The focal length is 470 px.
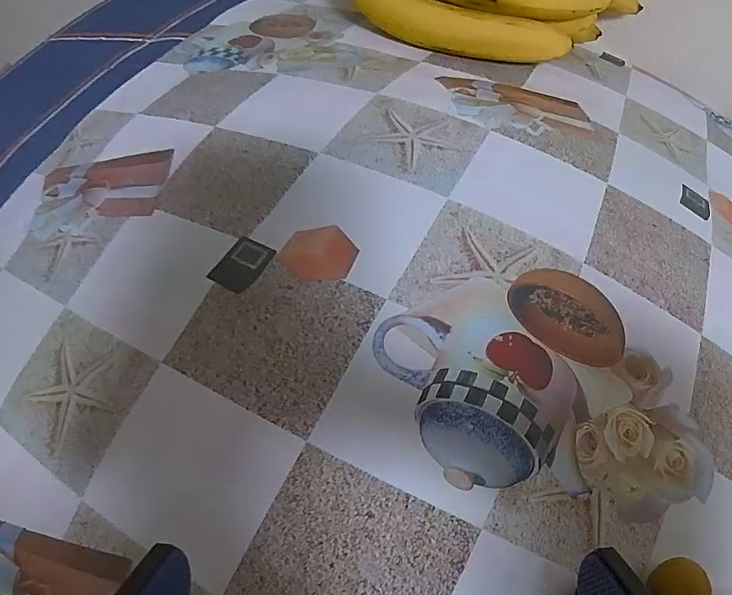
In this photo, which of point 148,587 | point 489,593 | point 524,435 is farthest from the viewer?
point 524,435

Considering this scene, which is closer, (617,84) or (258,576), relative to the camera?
(258,576)

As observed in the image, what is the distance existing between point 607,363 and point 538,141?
0.13m

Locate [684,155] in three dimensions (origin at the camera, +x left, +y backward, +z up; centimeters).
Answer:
(-20.0, -24.5, 10.6)

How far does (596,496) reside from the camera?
0.14 metres

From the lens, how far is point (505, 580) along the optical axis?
0.12 metres

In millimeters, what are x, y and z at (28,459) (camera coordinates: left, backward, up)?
(138, -145, -55)

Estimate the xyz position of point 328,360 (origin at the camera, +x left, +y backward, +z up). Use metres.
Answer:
(0.013, -0.166, -0.022)

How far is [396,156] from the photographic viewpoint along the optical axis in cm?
22.1

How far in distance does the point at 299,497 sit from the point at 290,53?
10.80 inches

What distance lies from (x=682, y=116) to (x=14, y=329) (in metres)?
0.43

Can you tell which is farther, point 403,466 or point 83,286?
point 83,286

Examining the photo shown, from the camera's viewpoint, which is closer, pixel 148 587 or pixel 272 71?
pixel 148 587

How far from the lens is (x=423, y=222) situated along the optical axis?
19.9cm

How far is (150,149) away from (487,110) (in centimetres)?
18.5

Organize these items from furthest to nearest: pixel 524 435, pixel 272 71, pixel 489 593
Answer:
pixel 272 71 > pixel 524 435 > pixel 489 593

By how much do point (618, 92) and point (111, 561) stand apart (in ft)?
1.28

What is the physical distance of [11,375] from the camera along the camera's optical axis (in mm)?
165

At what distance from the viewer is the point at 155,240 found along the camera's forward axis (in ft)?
0.65

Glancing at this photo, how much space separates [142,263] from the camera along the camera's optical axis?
0.628ft

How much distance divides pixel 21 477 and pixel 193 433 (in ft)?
0.27

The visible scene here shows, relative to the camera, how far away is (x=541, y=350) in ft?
0.55

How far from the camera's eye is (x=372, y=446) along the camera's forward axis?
15.0cm
